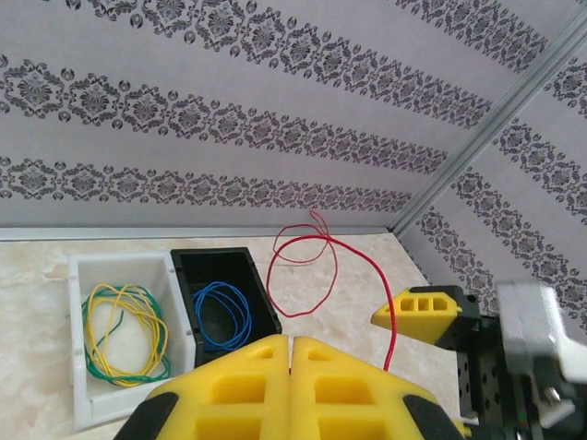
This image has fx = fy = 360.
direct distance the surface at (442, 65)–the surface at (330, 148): 23.7 cm
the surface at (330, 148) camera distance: 67.5 cm
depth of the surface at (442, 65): 63.4 cm
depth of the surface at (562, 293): 69.9 cm
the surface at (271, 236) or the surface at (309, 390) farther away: the surface at (271, 236)
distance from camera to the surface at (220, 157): 58.4 cm
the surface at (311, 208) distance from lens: 79.5 cm
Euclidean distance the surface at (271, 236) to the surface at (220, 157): 22.5 cm
